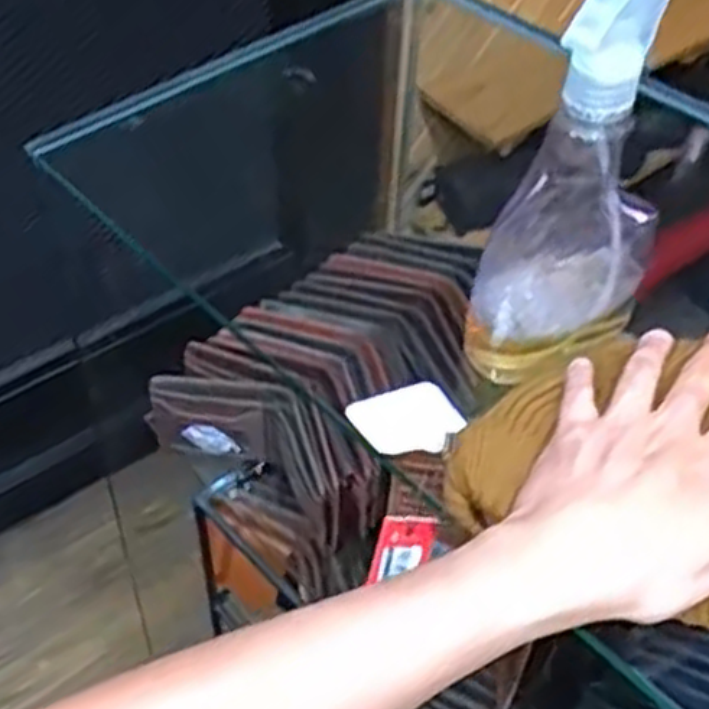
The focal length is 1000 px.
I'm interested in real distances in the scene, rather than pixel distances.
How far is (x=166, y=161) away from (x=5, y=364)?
1.463 feet

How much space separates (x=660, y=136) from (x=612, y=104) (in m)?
1.788

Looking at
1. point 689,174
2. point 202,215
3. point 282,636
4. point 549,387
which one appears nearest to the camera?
point 282,636

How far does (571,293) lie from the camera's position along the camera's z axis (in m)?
0.550

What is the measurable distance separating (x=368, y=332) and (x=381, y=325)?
13 mm

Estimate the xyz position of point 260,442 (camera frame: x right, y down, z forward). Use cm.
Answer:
(-8.3, 7.8, 88.0)

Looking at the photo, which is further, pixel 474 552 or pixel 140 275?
pixel 140 275

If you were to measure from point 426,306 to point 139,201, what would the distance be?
871 millimetres

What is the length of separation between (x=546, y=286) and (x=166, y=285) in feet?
4.180

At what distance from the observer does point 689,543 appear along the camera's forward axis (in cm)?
42.9

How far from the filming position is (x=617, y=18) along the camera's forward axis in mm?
450

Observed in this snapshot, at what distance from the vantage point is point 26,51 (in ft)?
4.653

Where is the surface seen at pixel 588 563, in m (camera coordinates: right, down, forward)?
(0.096, 0.087, 0.419)

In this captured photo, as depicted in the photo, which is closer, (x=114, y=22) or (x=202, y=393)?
(x=202, y=393)

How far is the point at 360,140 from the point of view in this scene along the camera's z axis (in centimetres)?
171.7

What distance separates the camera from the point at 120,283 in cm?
171.4

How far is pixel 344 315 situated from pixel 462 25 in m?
1.075

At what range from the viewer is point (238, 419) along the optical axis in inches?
33.91

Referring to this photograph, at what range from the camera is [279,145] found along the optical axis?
1.668 metres

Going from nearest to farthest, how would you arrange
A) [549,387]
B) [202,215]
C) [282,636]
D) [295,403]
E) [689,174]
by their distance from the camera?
[282,636]
[549,387]
[295,403]
[202,215]
[689,174]

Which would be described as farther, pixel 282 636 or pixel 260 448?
pixel 260 448

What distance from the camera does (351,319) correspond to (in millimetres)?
891

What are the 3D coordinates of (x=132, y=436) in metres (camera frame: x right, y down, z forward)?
(-0.449, 0.165, 1.973)
